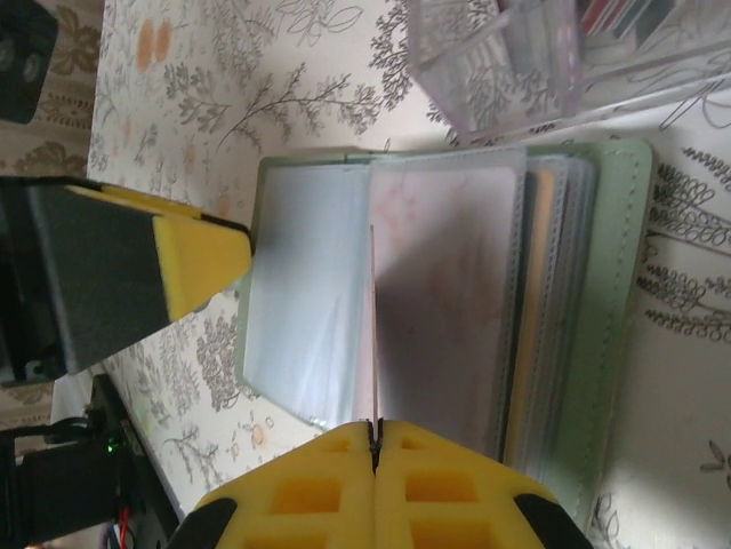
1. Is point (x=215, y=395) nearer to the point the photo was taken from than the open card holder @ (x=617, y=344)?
no
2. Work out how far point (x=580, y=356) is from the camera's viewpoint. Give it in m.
0.106m
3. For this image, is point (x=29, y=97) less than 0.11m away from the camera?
no
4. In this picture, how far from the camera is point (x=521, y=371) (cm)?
10.7cm
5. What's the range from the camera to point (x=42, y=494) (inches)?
11.4in
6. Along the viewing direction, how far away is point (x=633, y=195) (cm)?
9.9cm
